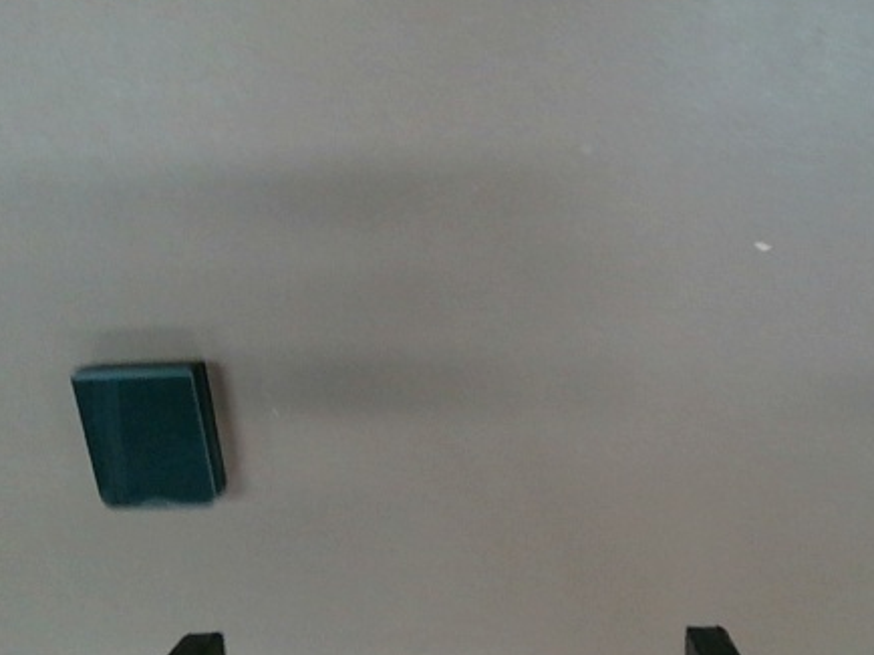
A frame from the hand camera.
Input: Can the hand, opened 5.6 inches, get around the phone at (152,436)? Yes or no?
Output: Yes.
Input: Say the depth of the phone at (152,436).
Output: 0.427 metres.
